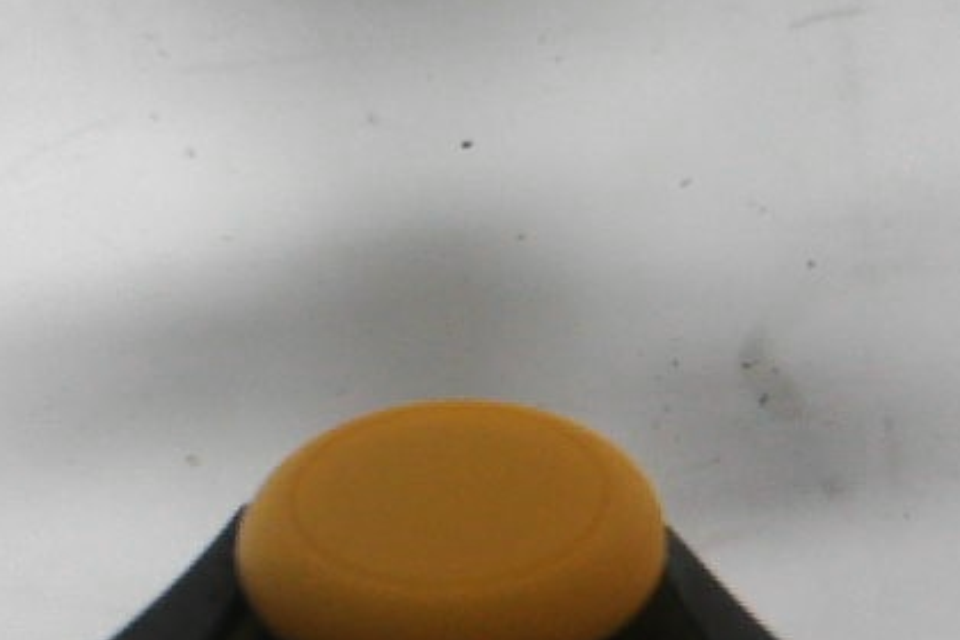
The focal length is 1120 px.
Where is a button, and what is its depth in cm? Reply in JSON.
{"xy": [446, 547], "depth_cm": 9.6}
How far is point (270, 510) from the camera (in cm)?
10.2
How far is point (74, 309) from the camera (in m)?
0.16
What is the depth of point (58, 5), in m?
0.15
